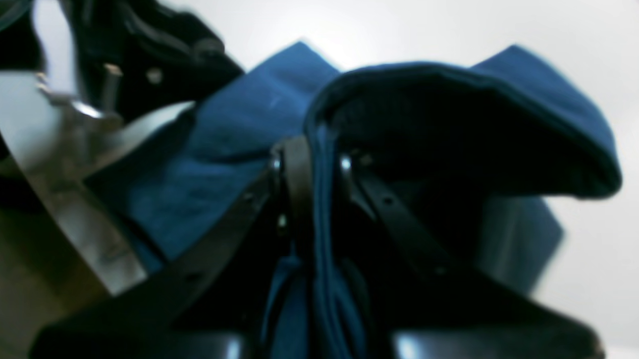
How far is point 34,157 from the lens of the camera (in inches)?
7.64

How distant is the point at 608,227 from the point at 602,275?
0.038m

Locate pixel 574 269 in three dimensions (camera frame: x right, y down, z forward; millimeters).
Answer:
(179, 63, 194)

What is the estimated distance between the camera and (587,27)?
0.888 feet

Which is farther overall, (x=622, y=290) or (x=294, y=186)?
(x=622, y=290)

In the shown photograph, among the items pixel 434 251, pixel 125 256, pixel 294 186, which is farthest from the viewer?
pixel 125 256

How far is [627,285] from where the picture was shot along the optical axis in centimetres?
19.3

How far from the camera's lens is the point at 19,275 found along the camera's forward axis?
793 mm

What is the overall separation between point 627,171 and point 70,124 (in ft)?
1.423

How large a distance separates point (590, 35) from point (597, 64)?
35 mm

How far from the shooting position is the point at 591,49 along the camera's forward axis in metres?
0.262

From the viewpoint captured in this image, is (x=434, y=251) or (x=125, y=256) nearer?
(x=434, y=251)

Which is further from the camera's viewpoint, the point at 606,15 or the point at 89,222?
the point at 606,15

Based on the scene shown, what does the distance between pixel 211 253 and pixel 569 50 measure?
354 millimetres

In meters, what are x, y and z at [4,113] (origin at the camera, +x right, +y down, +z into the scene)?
(-0.230, -0.048, 0.200)

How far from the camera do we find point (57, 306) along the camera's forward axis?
0.777 m

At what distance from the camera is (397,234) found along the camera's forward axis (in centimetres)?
6.8

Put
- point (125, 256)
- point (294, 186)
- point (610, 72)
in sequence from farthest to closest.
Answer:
point (610, 72), point (125, 256), point (294, 186)

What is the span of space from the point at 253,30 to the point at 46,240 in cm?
101.1

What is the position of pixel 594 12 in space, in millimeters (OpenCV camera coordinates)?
(280, -170, 277)

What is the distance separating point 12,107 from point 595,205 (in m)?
0.444

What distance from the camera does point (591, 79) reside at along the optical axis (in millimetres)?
250

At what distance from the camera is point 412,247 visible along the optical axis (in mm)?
63
